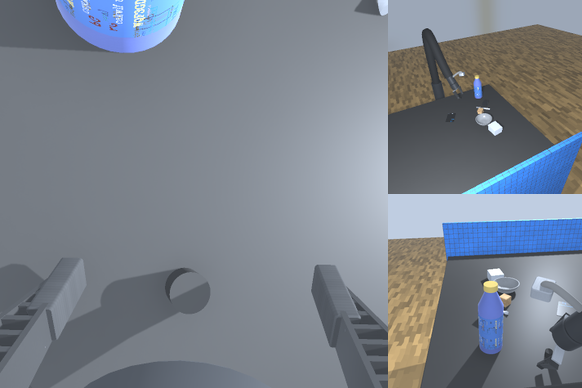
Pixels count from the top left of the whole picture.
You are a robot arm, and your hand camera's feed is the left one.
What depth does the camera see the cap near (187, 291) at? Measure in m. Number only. 0.158
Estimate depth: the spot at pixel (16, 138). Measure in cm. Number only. 16.6
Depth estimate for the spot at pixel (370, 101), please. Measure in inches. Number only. 7.9
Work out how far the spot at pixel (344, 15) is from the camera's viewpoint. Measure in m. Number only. 0.201
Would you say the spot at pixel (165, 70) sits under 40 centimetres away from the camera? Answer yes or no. yes
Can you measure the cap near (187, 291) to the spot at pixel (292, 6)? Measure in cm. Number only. 15.3
